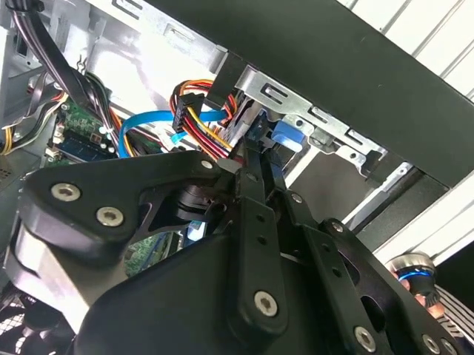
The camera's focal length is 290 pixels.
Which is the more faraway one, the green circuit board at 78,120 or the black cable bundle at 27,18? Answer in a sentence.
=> The green circuit board is more distant.
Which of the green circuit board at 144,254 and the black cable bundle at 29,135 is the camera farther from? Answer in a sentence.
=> The farther one is the green circuit board.
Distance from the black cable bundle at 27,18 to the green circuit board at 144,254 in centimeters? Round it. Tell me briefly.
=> Just about 33cm.
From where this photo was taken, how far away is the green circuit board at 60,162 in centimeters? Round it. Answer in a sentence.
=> The camera is 34cm from the green circuit board at 60,162.
